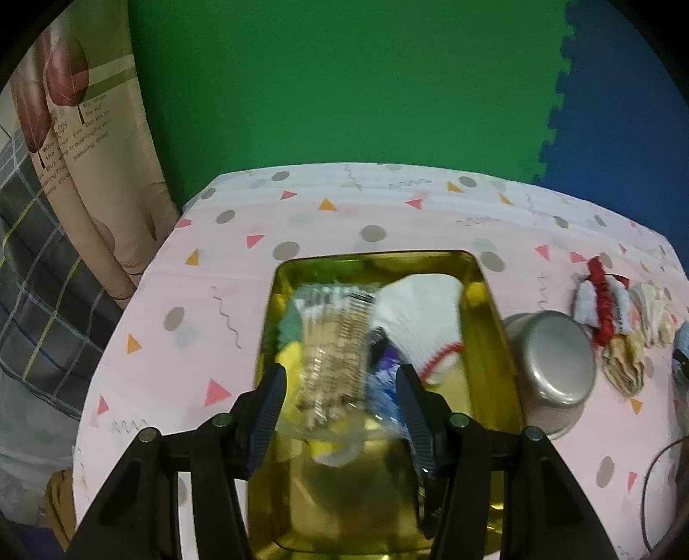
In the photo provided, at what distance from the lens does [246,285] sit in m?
0.275

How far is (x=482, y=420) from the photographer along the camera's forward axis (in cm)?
17.1

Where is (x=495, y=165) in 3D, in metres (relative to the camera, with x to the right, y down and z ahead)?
(0.273, -0.233, 0.366)

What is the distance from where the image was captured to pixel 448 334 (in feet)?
0.575

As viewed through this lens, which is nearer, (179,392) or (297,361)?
(297,361)

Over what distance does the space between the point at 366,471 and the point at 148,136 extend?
606 mm

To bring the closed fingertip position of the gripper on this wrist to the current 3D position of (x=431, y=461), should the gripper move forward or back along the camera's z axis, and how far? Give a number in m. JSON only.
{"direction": "back", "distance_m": 0.065}

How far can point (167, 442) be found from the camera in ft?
0.214

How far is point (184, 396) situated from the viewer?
8.04 inches

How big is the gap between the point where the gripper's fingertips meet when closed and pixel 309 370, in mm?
40

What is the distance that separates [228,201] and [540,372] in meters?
0.461

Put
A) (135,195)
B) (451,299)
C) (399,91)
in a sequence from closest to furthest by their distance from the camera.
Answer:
(451,299) → (399,91) → (135,195)

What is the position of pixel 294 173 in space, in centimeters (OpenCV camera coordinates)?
(-7.8, -21.2, 41.3)

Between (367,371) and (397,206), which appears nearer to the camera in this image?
(367,371)

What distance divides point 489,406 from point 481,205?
0.917ft

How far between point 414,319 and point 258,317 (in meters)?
0.148

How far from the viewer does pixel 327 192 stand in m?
0.366

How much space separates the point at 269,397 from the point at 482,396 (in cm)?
17.0

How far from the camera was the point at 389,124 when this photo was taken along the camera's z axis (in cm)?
35.9

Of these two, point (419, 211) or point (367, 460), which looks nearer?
point (367, 460)

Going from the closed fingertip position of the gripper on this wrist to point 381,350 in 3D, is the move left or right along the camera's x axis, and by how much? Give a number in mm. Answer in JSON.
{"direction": "right", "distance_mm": 29}

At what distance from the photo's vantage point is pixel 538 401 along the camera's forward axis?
0.145m

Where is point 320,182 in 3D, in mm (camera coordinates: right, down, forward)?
(-31, -180, 386)

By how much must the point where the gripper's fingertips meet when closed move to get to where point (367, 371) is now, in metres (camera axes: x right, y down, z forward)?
(0.018, 0.014, 0.040)

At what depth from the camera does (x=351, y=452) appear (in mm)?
158

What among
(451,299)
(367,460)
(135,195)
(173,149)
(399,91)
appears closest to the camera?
(367,460)

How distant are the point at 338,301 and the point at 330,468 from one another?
0.126m
